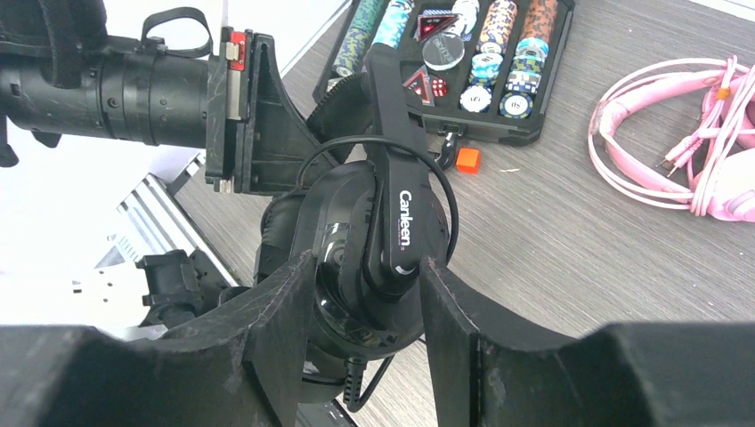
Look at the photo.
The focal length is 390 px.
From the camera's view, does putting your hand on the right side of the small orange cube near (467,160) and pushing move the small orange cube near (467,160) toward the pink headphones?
no
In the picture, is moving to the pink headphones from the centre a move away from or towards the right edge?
towards
